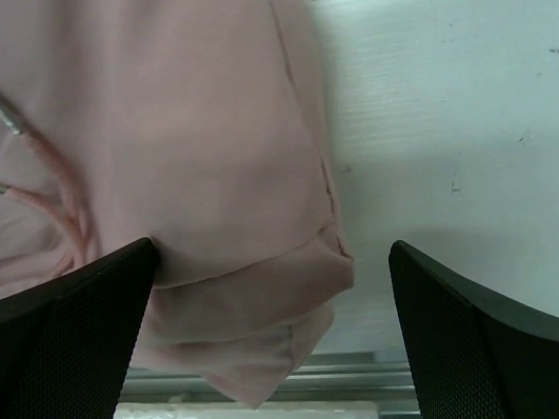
> In the camera image, does the drawstrings seen at (61, 172) fail to be on the gripper's left?
[A] no
[B] yes
A
> Should a rope on the trousers seen at (162, 102) be pulled rightwards to centre it in the frame?
[A] no
[B] yes
B
